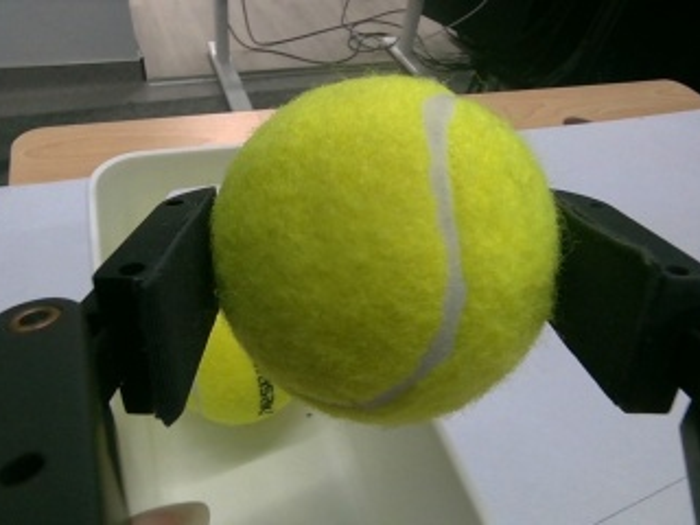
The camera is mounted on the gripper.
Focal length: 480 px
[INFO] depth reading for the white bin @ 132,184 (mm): 219
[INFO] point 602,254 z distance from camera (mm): 83
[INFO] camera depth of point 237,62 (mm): 1874
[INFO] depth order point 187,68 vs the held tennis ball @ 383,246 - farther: point 187,68
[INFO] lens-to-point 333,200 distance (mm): 66
